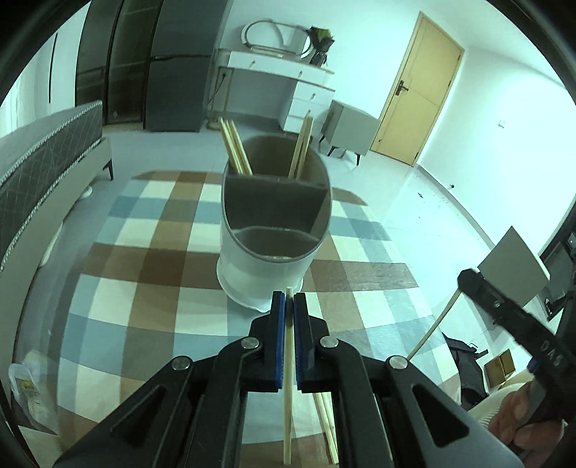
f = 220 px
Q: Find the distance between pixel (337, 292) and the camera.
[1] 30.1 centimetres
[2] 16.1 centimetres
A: [1]
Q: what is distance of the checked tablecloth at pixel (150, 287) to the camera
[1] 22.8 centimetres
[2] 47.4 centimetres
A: [1]
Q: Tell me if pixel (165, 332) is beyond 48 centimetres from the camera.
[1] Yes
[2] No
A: [2]
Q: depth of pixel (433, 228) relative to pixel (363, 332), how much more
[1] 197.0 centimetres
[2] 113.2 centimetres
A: [2]
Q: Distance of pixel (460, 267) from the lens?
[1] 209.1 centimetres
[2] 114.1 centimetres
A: [2]
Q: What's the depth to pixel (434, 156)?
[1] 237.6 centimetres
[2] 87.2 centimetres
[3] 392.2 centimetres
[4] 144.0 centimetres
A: [1]
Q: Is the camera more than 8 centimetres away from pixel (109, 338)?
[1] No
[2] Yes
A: [2]
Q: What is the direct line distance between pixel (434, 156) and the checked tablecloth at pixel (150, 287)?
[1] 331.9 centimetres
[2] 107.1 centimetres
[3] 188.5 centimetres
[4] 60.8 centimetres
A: [1]
